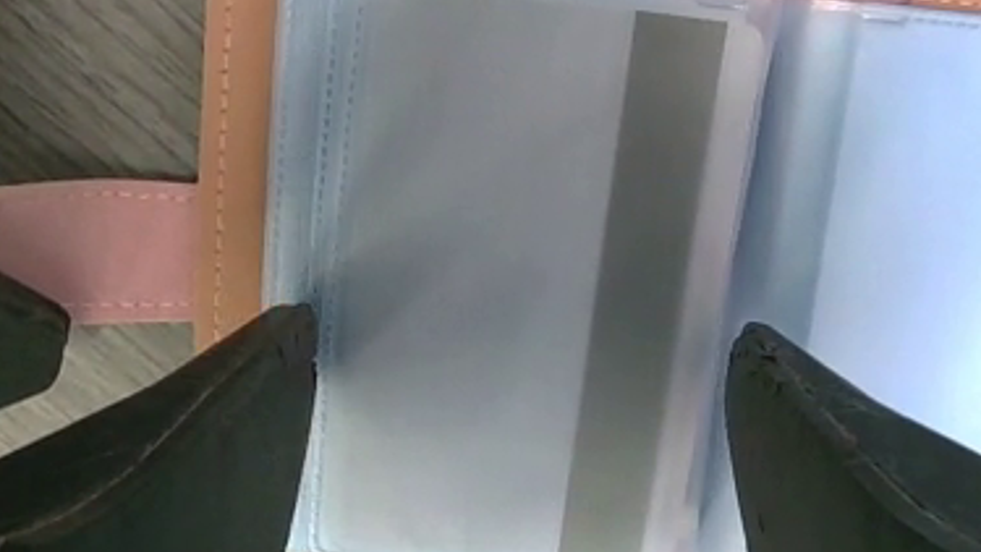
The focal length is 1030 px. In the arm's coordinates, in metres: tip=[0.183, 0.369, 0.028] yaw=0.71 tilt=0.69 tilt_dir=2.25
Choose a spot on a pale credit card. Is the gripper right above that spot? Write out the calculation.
Pale credit card: pixel (482, 273)
Spot straight below the gripper: (515, 340)
Gap right in the picture ~ -0.004 m
Gap up in the picture ~ 0.010 m
Picture right, in the arm's axes = (cos(yaw), sin(yaw)) = (cos(0.71), sin(0.71)) = (0.758, 0.652)
Picture up, in the arm's axes = (-sin(yaw), cos(yaw)) = (-0.652, 0.758)
Move = gap right * picture right + gap up * picture up = -0.004 * (0.758, 0.652) + 0.010 * (-0.652, 0.758) = (-0.010, 0.005) m
New position = tip + move = (0.183, 0.369) + (-0.010, 0.005) = (0.173, 0.374) m
Distance to move = sqrt((-0.010)**2 + 0.005**2) = 0.011 m
Lined up (within 0.02 m)? 0.011 < 0.02, so yes
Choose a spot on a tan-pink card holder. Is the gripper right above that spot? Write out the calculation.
Tan-pink card holder: pixel (231, 116)
Spot straight below the gripper: (515, 340)
Gap right in the picture ~ -0.041 m
Gap up in the picture ~ 0.032 m
Picture right, in the arm's axes = (cos(yaw), sin(yaw)) = (cos(0.71), sin(0.71)) = (0.758, 0.652)
Picture up, in the arm's axes = (-sin(yaw), cos(yaw)) = (-0.652, 0.758)
Move = gap right * picture right + gap up * picture up = -0.041 * (0.758, 0.652) + 0.032 * (-0.652, 0.758) = (-0.052, -0.002) m
New position = tip + move = (0.183, 0.369) + (-0.052, -0.002) = (0.131, 0.367) m
Distance to move = sqrt((-0.052)**2 + (-0.002)**2) = 0.052 m
Lined up (within 0.02 m)? 0.052 >= 0.02, so no
